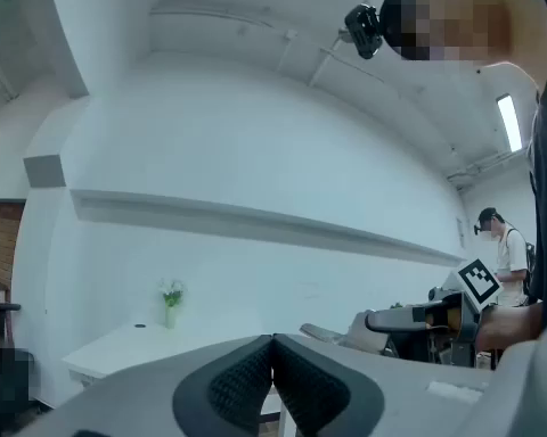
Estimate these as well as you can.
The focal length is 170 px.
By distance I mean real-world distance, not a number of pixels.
distance pixel (125, 248) to pixel (362, 360)	1.28 m
direct distance pixel (275, 168)–pixel (146, 126)	0.98 m
real distance pixel (309, 236) to pixel (304, 117)	1.12 m
pixel (362, 360) depth (from camera)	0.06 m
closest between pixel (304, 117) and pixel (146, 126)	Pixel (146, 126)
pixel (275, 168) distance to camera	1.21 m
pixel (125, 248)/pixel (381, 271) farther from lens	Pixel (381, 271)
